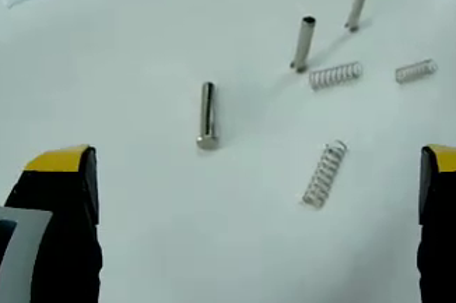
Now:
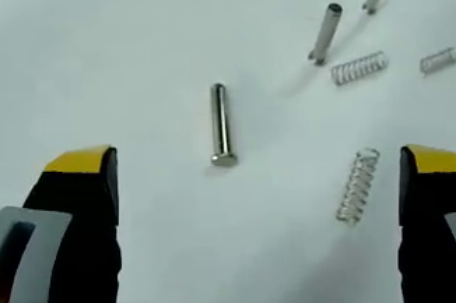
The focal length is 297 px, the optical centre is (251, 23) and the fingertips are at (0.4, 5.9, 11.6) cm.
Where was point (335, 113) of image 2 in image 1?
[310, 114]
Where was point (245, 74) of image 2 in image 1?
[233, 77]
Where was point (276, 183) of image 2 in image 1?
[252, 167]
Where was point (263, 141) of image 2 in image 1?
[245, 133]
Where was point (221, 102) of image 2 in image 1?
[211, 98]
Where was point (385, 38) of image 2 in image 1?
[363, 51]
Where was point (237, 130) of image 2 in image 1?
[222, 122]
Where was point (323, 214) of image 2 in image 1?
[293, 198]
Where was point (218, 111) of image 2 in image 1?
[208, 105]
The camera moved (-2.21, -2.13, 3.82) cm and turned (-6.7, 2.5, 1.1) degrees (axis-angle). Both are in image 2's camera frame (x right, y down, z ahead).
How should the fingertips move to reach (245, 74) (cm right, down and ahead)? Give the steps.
Same point in image 1: (233, 77)
Lens distortion: small
Corrected for the turn = (233, 77) rotated by (6.7, -2.5, -1.1) degrees = (221, 42)
Shift in y = 42 − 74 = -32 px
Pixels from centre = 42 − 23 = 19 px
Depth = (focal length × move down − pixels from centre × move ahead) ÷ shift = (297 × (-2.13) − 19 × 3.82) ÷ (-32) = (-632.61 − 72.58) ÷ (-32) = -705.19 ÷ (-32) = 22.0 cm
Right of the camera = (x − centre x) × depth ÷ focal length = (245 − 251) × 22.0 ÷ 297 = -0.4 cm
Down from the camera = (y − centre y) × depth ÷ focal length = (74 − 23) × 22.0 ÷ 297 = 3.8 cm
Offset = (right, down, depth) − fingertips = (-0.4, 3.8, 22.0) − (0.4, 5.9, 11.6) = (-0.8, -2.1, 10.4) cm
Between the fingers? no
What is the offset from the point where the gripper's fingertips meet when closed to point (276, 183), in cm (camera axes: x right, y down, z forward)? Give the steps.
Same point in image 1: (252, 167)
Lens distortion: too large to triangulate
Depth by eye ≈ 16.8 cm
Right of the camera ≈ 1.6 cm
Down from the camera ≈ 10.2 cm
Offset = (right, down, depth) − fingertips = (1.6, 10.2, 16.8) − (0.4, 5.9, 11.6) = (1.2, 4.3, 5.2) cm
Between the fingers? no
